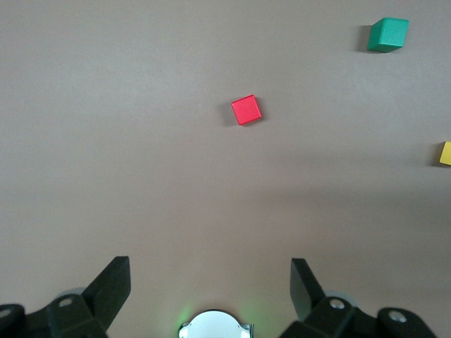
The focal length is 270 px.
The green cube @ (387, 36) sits 532 mm from the camera.
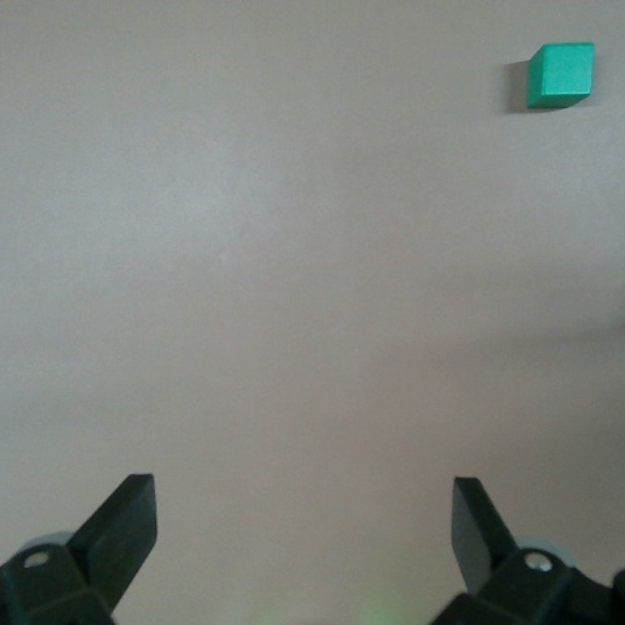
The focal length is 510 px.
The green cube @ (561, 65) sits 496 mm from the camera.
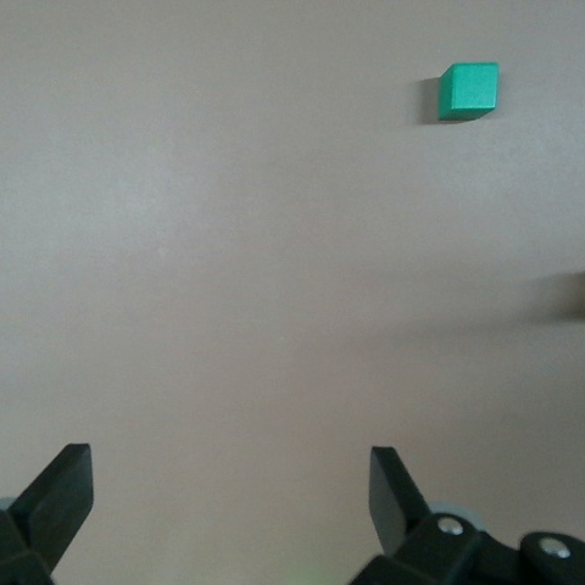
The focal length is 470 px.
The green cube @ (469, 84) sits 517 mm from the camera.
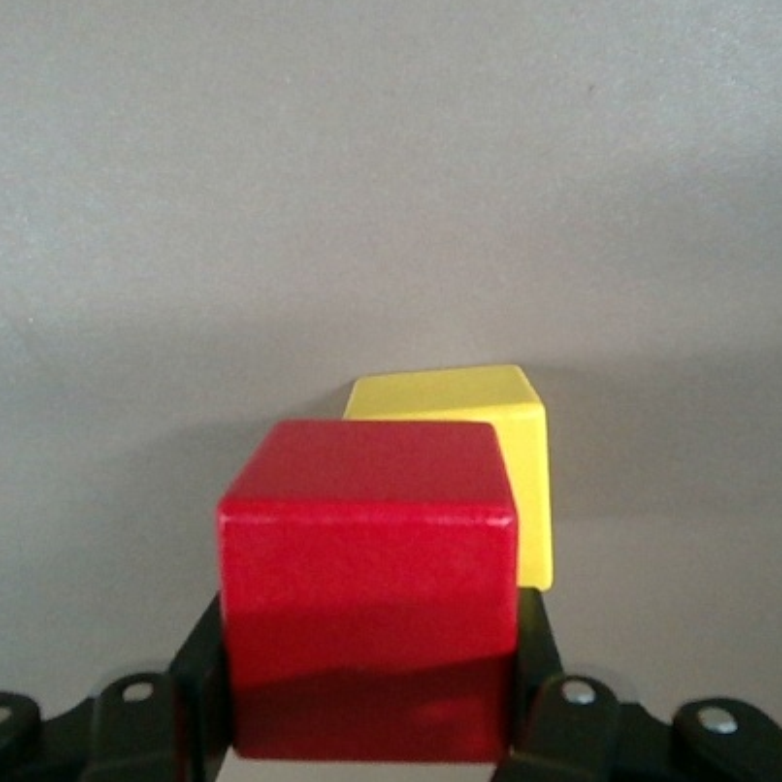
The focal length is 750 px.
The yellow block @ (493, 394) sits 204 mm from the camera.
